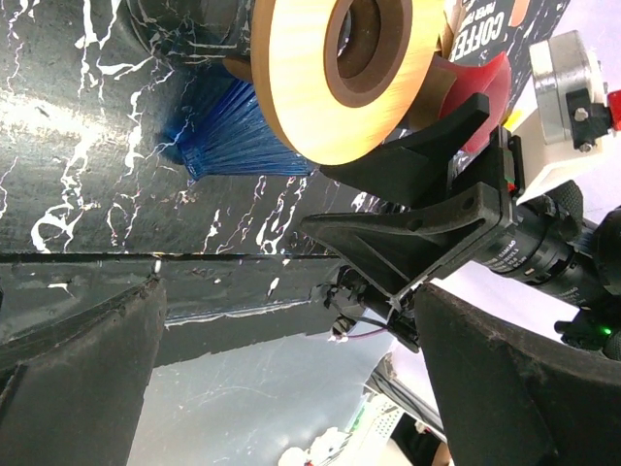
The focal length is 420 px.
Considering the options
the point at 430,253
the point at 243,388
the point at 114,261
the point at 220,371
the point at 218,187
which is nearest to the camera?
the point at 430,253

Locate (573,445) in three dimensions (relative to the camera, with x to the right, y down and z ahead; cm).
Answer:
(4.1, 3.3, 6.6)

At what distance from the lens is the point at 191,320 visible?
16.13 inches

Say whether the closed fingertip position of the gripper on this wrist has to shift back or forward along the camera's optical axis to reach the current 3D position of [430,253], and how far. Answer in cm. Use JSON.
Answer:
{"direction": "forward", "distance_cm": 10.3}

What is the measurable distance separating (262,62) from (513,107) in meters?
0.756

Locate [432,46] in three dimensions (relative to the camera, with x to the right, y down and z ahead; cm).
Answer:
(6.6, -10.2, 23.0)

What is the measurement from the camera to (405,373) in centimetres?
93.4

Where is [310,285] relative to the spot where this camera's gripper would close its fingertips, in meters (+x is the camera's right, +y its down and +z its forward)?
(0.008, 0.051, 0.407)

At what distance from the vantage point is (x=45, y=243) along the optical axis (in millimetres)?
270

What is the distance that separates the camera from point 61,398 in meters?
0.081

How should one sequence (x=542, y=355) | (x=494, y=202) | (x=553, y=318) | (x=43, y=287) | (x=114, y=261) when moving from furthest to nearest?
(x=553, y=318)
(x=114, y=261)
(x=43, y=287)
(x=494, y=202)
(x=542, y=355)

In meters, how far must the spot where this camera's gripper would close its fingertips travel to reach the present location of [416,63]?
0.148

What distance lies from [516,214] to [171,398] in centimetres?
39.0

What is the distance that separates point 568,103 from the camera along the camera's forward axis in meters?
0.196

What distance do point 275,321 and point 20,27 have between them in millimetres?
397

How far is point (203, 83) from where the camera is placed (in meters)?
0.302

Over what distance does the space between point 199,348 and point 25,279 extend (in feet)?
0.670

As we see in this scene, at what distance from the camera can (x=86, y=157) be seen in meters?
0.265

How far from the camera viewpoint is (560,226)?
0.258 m

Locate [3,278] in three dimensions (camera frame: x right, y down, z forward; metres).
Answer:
(-0.201, 0.029, 0.264)

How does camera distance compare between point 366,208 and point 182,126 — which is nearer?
point 182,126

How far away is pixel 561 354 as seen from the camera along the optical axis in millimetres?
83

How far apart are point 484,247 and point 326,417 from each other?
2.326ft

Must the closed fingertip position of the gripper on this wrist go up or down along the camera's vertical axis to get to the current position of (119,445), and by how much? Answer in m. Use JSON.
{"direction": "down", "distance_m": 0.037}

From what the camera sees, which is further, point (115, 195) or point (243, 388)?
point (243, 388)

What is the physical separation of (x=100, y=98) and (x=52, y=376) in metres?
0.224

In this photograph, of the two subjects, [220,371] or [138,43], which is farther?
[220,371]
